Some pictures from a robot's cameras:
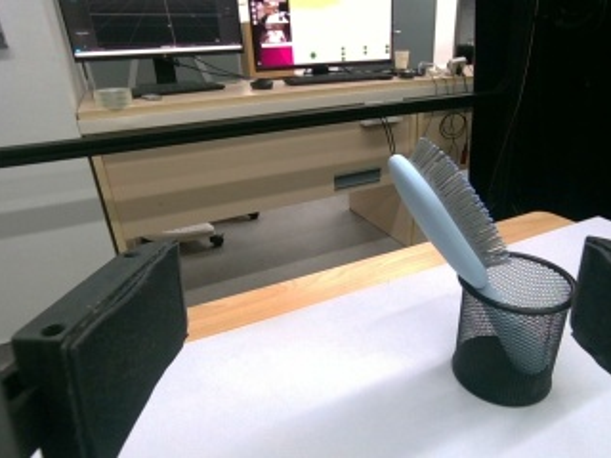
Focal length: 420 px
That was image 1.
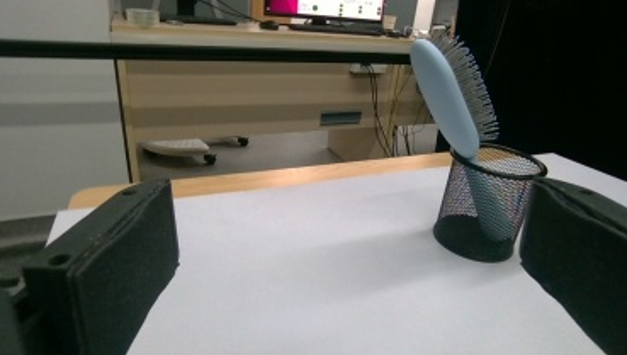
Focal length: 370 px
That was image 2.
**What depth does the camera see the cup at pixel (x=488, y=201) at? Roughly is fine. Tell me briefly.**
14 inches from the camera.

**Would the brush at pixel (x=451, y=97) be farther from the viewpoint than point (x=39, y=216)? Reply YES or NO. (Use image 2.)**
NO.

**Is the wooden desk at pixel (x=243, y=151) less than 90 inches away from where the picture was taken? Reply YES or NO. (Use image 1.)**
YES.

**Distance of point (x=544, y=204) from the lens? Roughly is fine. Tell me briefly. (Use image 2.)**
It's about 3 inches away.

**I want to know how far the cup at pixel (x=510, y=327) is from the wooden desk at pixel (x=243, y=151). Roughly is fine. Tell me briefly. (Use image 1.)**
50 inches

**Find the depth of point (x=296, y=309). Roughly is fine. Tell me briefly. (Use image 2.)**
I'd estimate 12 inches.

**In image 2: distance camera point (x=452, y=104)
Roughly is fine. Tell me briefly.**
About 12 inches from the camera.

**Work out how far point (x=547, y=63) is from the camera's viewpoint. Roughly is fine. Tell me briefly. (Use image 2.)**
Maybe 57 inches.

